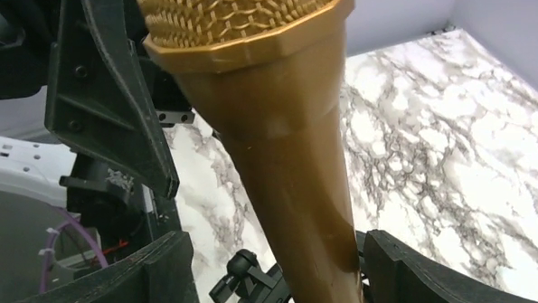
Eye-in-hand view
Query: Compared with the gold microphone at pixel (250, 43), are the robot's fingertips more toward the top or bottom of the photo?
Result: The robot's fingertips are nearer the bottom of the photo than the gold microphone at pixel (250, 43).
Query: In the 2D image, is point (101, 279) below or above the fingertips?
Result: Point (101, 279) appears below the fingertips in the 2D image.
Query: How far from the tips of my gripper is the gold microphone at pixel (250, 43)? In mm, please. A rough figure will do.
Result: 96mm away.
